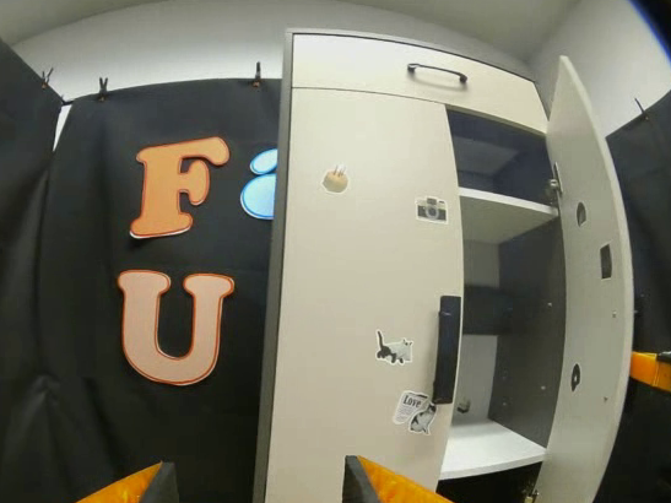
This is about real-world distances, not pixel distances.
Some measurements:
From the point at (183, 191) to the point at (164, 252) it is 20.5 cm.
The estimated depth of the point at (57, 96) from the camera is 116.0 cm.
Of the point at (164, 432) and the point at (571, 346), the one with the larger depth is the point at (164, 432).
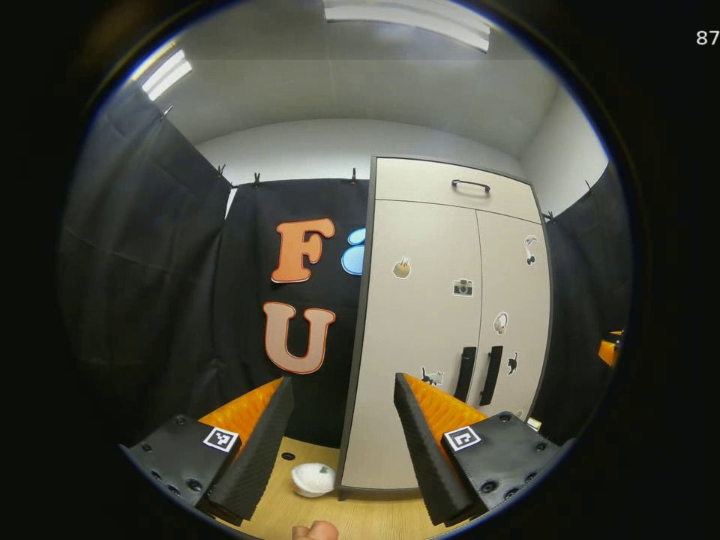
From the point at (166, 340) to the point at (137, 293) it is 30.0 cm.
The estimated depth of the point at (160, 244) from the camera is 74.3 cm.
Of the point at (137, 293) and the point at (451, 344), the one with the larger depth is the point at (137, 293).
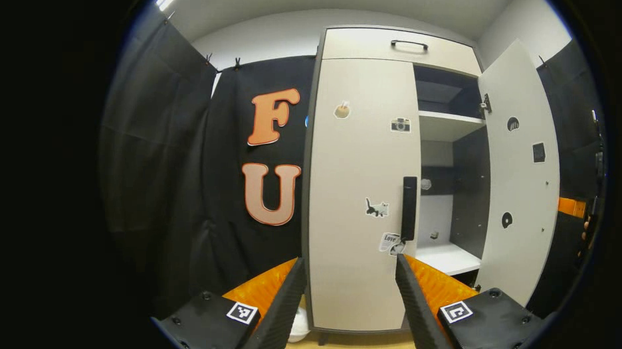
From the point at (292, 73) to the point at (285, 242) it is 105.4 cm.
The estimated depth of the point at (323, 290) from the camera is 45.0 cm.
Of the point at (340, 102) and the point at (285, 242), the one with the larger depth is the point at (285, 242).
